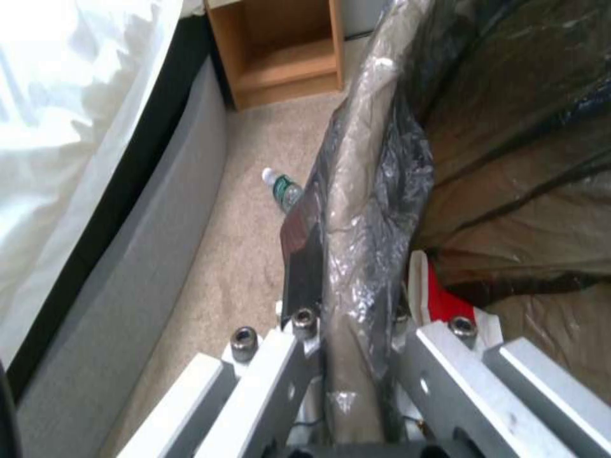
Is point (14, 110) nearer to the camera than point (198, 290), or the other way round?
1. point (198, 290)
2. point (14, 110)
2.
Does point (211, 35) fall at a range of less than 67in from the camera?
1. No
2. Yes
2.
In this picture, how far from the camera is point (15, 88)?
1. 14.1in
2. 26.5in
3. 7.5in
1.
